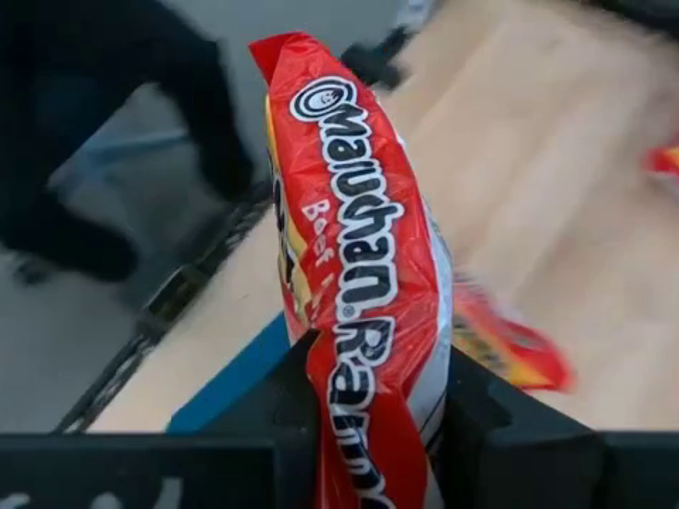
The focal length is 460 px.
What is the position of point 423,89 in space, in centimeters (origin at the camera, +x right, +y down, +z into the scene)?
(7.0, -13.8, 38.8)

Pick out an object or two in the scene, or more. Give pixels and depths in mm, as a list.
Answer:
- red-orange Maruchan packet (351, 212): 85 mm

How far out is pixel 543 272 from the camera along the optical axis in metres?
0.33

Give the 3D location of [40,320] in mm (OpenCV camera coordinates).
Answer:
(-735, 162, 1098)

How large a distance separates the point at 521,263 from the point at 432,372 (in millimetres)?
287

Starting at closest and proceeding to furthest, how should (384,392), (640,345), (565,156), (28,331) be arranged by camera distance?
(384,392) < (640,345) < (565,156) < (28,331)

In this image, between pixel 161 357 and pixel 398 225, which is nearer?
pixel 398 225

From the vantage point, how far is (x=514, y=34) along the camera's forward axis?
40.3cm

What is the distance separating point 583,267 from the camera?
13.06 inches

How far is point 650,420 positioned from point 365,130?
31.0cm

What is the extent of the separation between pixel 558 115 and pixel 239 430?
38.8 centimetres

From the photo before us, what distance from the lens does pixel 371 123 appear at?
0.315ft

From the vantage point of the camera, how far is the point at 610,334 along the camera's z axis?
316 mm

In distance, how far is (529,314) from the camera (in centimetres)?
32.4

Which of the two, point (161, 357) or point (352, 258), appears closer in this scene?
point (352, 258)

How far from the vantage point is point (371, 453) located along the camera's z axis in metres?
0.07

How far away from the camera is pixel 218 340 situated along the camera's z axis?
332 millimetres

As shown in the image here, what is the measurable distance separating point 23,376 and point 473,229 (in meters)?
1.16
